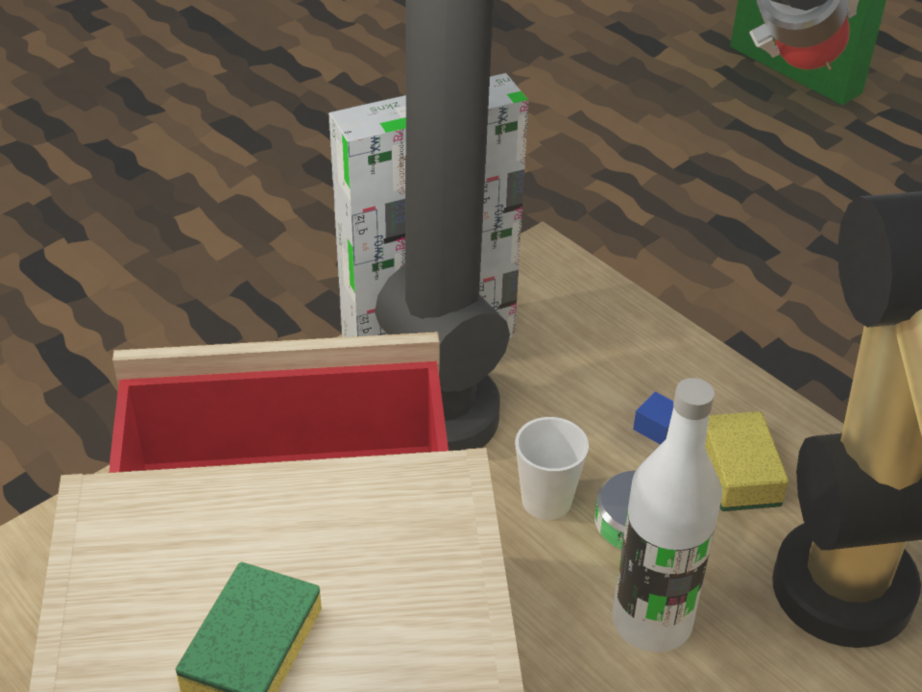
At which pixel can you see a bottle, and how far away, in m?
(669, 530), 1.139 m

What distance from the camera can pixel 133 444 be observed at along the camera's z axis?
1143 millimetres

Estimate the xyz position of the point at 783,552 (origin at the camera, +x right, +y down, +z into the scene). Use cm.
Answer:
(30.6, 19.6, 130.0)

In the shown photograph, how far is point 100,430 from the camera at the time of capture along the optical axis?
250.0cm

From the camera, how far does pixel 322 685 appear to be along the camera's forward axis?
2.899 ft

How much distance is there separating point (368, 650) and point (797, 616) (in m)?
0.526

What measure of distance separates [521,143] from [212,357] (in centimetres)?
42.0

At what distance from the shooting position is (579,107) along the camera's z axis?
329.8 cm

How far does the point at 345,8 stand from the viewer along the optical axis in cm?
362.4

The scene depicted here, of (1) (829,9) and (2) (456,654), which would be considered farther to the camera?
(1) (829,9)

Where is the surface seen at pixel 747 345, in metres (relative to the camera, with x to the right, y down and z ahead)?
(0.564, -0.001, 2.693)

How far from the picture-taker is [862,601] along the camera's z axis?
4.126 feet

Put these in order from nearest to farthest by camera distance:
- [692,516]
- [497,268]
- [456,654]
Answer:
1. [456,654]
2. [692,516]
3. [497,268]

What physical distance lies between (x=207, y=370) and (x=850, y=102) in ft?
8.369

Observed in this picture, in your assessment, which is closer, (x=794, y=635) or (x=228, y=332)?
(x=794, y=635)

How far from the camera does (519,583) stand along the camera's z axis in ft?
4.303

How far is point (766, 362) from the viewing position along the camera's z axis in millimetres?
2658

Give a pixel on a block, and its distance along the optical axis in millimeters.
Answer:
(654, 417), 1434 millimeters

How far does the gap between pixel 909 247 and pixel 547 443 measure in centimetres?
46.6
